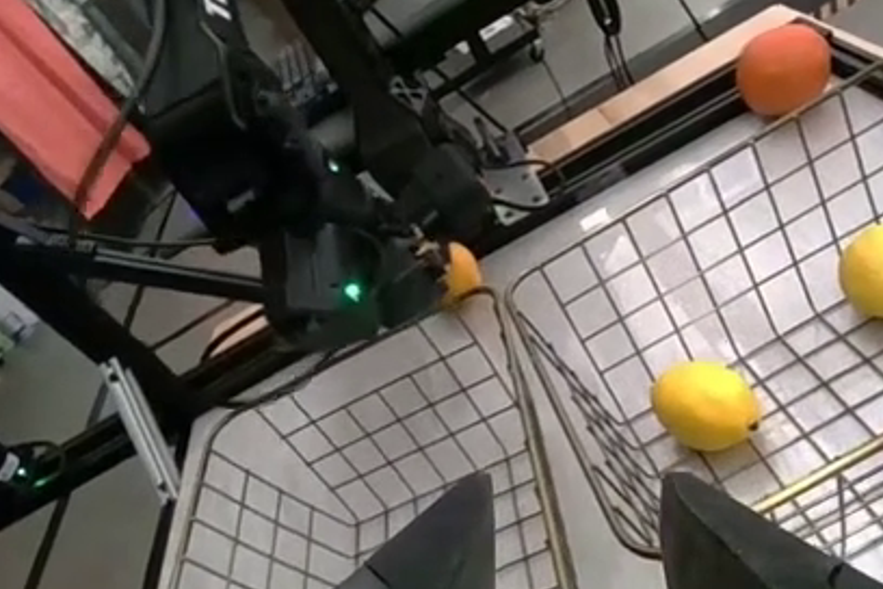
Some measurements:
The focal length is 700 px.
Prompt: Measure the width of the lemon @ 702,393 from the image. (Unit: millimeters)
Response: Something like 60 mm.

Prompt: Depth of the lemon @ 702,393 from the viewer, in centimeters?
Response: Roughly 40.4 cm.

